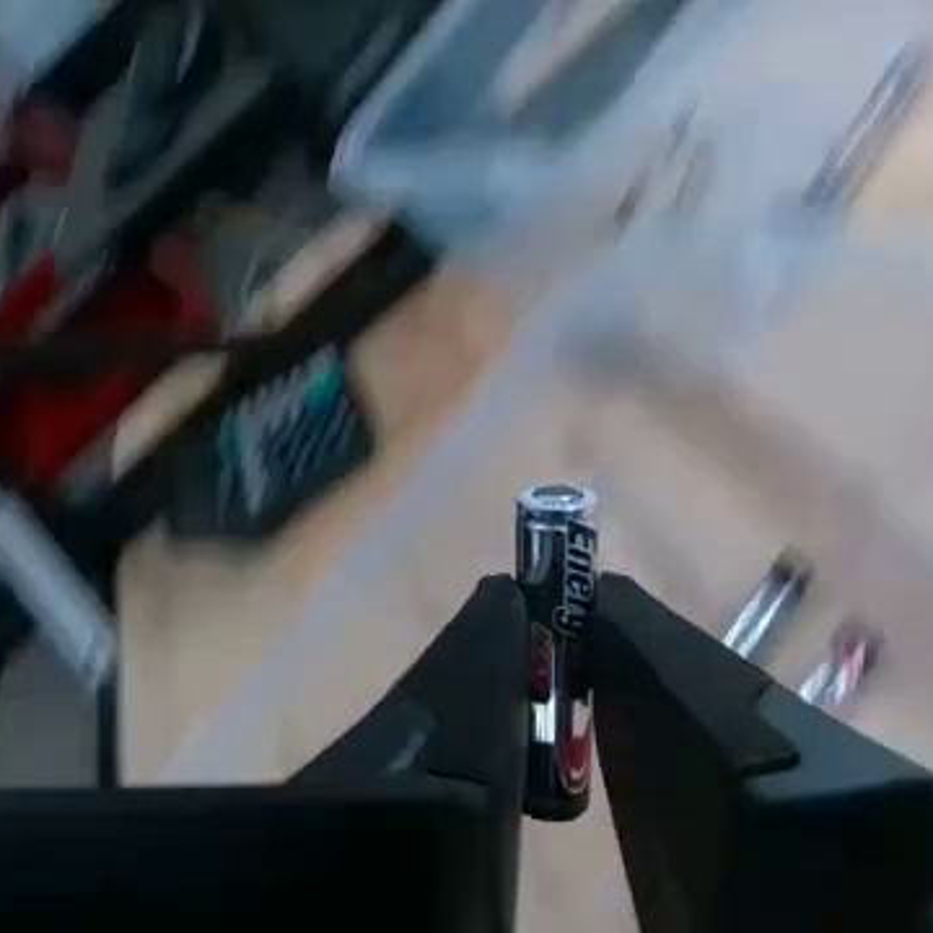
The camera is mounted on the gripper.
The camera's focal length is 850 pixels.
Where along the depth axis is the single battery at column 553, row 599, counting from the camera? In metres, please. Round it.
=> 0.10 meters
